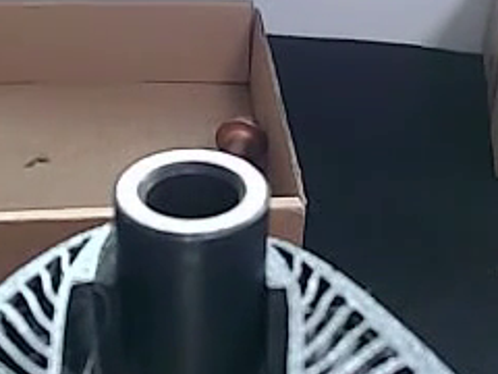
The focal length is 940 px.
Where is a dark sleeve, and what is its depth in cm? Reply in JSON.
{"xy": [189, 291], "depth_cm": 11.9}
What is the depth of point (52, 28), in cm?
41.9
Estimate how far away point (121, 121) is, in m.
0.408
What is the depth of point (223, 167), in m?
0.130
